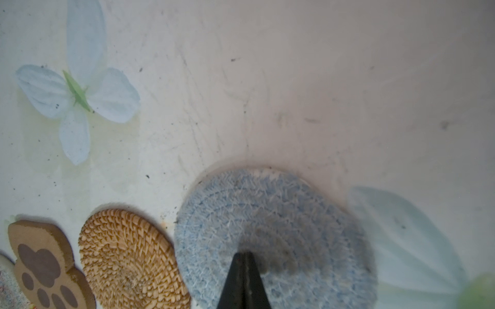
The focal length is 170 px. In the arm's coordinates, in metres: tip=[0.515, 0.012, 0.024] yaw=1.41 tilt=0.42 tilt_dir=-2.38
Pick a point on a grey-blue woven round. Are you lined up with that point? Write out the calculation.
Grey-blue woven round: at (267, 227)
Where the gripper would land: (245, 252)
Gap right in the image ≈ 0.013 m
Gap up in the image ≈ 0.019 m
Image right, in the arm's axes = (cos(yaw), sin(yaw)) = (cos(1.41), sin(1.41)) = (0.160, 0.987)
Image up, in the arm's axes = (-sin(yaw), cos(yaw)) = (-0.987, 0.160)
Move = gap right × image right + gap up × image up = 0.013 × (0.160, 0.987) + 0.019 × (-0.987, 0.160) = (-0.017, 0.016) m
Target = tip + move = (0.515, 0.012) + (-0.017, 0.016) = (0.498, 0.028) m
Distance to move = √((-0.017)² + 0.016²) = 0.023 m
Lined up (within 0.02 m)? 0.023 ≥ 0.02, so no
